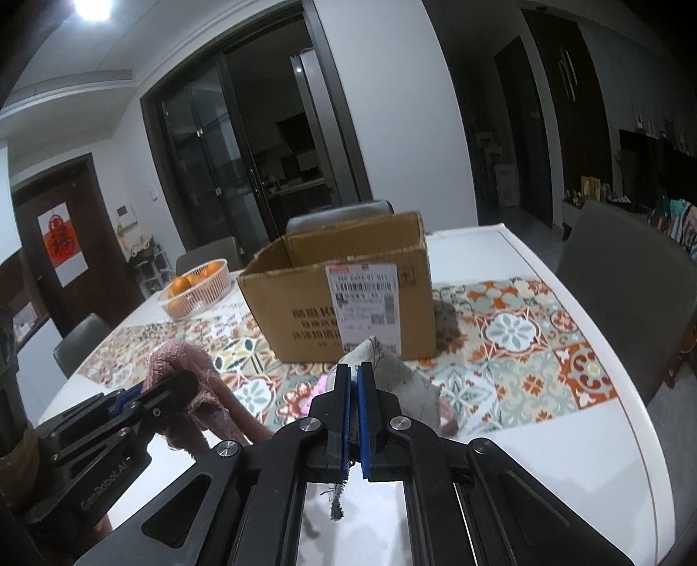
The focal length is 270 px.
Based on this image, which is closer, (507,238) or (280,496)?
(280,496)

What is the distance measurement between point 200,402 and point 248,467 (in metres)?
0.092

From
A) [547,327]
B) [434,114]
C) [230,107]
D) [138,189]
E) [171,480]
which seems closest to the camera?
[171,480]

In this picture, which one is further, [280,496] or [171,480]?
[171,480]

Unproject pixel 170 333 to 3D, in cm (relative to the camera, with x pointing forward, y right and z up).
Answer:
(59.0, -47.9, -8.8)

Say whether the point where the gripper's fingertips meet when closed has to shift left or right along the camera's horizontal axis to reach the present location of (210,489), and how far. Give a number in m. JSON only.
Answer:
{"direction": "left", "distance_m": 0.038}

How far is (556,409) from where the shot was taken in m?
0.199

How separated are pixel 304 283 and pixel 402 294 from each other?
0.106 metres

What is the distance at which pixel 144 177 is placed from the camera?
5.088 ft

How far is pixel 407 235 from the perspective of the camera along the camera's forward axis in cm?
37.7

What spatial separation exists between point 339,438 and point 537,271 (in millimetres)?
484

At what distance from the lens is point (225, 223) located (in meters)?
1.812

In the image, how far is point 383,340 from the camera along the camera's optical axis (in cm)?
31.5

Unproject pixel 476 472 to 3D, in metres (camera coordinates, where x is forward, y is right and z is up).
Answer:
(0.058, 0.035, -0.048)

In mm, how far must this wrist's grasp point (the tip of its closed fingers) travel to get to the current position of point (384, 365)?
15

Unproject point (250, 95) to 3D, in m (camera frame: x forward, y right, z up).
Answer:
(2.738, -1.415, 2.855)

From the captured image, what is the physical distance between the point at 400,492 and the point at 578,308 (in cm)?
34.9

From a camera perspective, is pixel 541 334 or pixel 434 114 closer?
pixel 541 334

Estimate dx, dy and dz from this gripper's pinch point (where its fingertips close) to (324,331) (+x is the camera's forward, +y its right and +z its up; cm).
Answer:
(19.6, -3.5, -0.2)

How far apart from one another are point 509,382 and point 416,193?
1323 millimetres

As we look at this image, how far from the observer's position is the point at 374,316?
0.971 feet

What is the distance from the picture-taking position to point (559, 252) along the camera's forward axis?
5.718 ft

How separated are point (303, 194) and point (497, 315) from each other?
3465 mm

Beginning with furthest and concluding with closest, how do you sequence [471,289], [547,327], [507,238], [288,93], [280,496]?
[288,93] > [507,238] > [471,289] > [547,327] > [280,496]

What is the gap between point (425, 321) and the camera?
0.287m

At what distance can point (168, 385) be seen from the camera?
119mm

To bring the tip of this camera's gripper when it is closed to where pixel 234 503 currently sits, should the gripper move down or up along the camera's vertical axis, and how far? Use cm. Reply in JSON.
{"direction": "down", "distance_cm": 1.8}
